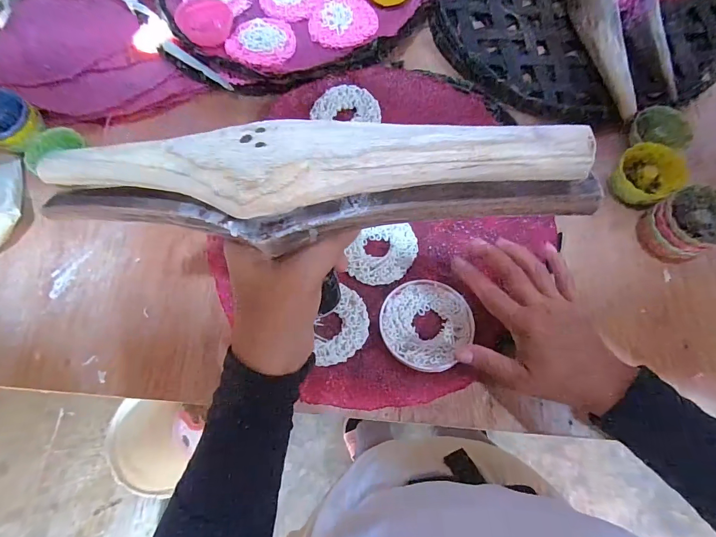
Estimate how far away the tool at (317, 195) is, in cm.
18.6
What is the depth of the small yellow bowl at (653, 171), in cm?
38.5
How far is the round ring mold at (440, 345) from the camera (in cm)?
35.7
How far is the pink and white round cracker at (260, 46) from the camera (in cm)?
43.5
